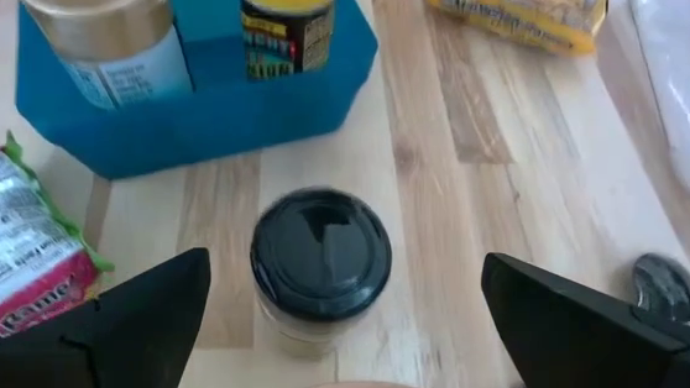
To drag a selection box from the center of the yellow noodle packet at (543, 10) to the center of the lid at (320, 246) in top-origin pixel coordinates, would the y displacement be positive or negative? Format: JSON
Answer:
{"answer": "positive"}
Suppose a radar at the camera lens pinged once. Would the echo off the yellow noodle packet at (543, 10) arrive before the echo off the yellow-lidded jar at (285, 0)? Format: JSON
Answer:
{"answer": "no"}
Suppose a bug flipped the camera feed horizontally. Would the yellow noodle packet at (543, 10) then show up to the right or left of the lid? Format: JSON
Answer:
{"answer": "left"}
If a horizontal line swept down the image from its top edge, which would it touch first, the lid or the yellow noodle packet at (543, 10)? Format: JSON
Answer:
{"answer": "the yellow noodle packet"}
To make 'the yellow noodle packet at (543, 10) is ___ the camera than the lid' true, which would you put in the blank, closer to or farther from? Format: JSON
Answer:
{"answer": "farther from"}
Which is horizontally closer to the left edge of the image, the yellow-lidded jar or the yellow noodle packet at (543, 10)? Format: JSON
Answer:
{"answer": "the yellow-lidded jar"}
